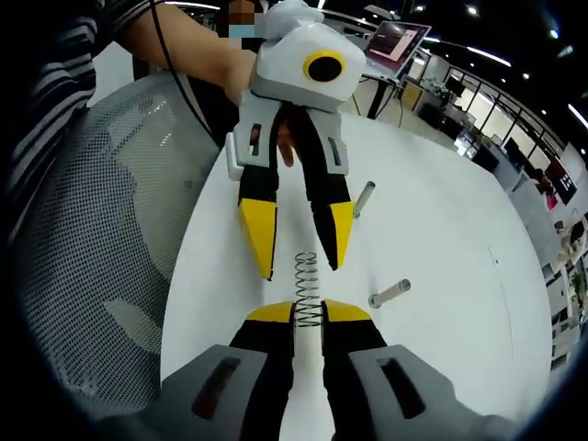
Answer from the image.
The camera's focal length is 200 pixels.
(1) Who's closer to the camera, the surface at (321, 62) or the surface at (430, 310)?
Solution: surface at (321, 62)
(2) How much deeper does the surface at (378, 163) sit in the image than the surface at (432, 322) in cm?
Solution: 19.0
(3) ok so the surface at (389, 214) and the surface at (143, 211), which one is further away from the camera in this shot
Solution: surface at (389, 214)
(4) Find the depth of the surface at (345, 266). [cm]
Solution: 21.2
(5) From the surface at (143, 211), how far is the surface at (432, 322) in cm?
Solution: 37.3
